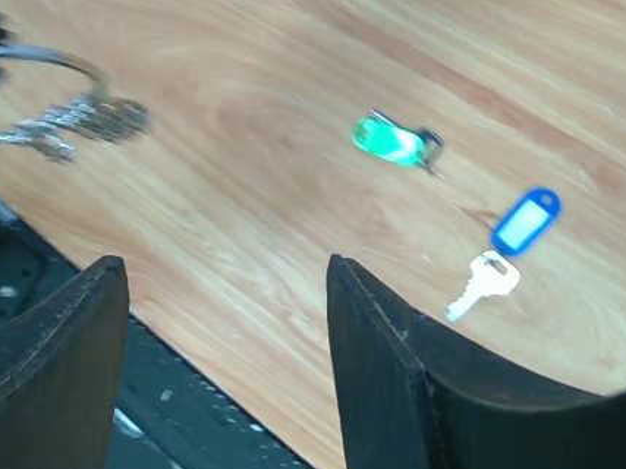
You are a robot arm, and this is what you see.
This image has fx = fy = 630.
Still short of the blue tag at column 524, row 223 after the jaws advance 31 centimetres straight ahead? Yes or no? no
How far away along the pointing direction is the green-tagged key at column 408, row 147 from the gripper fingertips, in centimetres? 20.5 centimetres
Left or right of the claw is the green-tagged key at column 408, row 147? right
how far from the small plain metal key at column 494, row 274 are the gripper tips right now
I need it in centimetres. 30.4 centimetres
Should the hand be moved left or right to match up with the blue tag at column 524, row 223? right
